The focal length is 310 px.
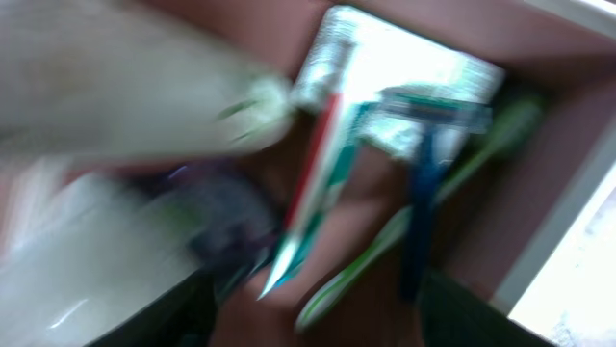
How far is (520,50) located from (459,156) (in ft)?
0.18

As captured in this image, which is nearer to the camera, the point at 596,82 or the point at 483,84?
the point at 596,82

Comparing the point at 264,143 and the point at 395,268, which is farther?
the point at 395,268

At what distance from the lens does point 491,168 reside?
0.523 feet

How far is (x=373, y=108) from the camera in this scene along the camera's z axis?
15.4 cm

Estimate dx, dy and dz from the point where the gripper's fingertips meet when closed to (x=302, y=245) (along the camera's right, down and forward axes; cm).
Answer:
(-0.3, 0.6, 7.8)

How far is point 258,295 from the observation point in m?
0.21

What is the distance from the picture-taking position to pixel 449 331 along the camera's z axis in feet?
0.22

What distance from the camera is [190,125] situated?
0.10 meters

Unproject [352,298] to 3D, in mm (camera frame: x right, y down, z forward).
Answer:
(27, 80, 200)

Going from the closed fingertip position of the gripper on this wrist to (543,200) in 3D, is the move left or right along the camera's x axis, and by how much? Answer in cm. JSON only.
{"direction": "right", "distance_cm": 7.7}

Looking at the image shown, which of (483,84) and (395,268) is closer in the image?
(483,84)

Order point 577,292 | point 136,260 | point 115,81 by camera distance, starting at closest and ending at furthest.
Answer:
point 115,81 → point 136,260 → point 577,292

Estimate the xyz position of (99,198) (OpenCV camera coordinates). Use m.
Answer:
(-0.081, 0.009, 0.119)

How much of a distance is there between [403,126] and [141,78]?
0.12m

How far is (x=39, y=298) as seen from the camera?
0.301 feet

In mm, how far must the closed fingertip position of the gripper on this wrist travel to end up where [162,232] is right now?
62

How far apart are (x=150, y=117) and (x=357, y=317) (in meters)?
0.17

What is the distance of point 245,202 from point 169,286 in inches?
2.78

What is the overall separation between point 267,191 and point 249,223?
42 millimetres

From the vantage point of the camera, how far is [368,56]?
15.3cm

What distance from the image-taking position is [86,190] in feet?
0.40

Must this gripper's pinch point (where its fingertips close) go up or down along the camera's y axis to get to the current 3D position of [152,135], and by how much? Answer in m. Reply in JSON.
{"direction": "up", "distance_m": 0.045}

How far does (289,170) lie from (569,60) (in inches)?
5.68

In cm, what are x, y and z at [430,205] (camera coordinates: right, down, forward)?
(6.4, 1.7, 16.7)

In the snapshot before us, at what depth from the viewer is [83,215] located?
11.1cm

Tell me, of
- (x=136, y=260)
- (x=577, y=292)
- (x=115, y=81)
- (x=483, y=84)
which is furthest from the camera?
(x=577, y=292)
